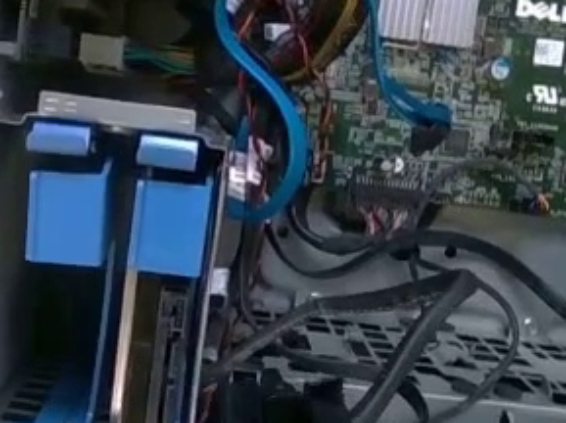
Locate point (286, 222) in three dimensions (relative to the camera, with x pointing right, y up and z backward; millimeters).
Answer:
(1, -5, -367)

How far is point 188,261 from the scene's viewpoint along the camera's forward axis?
22.1 centimetres

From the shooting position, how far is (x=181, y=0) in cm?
32.5

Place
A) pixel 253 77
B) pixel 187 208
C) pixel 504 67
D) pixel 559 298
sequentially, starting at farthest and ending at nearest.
pixel 559 298 > pixel 504 67 > pixel 253 77 > pixel 187 208

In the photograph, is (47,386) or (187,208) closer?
(187,208)

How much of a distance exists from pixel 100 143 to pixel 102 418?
104mm

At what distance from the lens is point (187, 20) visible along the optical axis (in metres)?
0.330

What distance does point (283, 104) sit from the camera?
250mm

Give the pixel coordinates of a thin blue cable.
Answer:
[292,140]

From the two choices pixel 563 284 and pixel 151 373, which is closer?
pixel 151 373

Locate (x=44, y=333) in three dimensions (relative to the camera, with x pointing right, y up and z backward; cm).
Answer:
(-10.4, -5.3, -33.3)

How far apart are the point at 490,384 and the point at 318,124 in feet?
0.437

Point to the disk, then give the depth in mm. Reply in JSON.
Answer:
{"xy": [173, 235], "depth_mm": 219}

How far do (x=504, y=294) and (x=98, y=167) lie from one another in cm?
23.9

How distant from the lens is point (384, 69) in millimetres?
354

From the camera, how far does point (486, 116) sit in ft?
1.195

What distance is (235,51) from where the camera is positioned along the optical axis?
0.251 m

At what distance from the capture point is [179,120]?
21.5cm

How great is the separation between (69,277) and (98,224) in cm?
14.1
